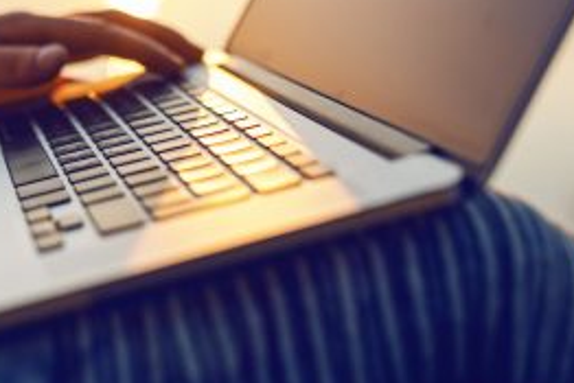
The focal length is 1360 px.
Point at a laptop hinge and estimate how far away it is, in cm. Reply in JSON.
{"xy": [323, 108], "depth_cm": 58.3}
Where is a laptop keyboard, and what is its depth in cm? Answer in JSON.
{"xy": [143, 158], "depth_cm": 53.4}
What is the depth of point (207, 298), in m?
0.45
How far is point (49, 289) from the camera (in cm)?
43.2
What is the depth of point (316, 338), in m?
0.44
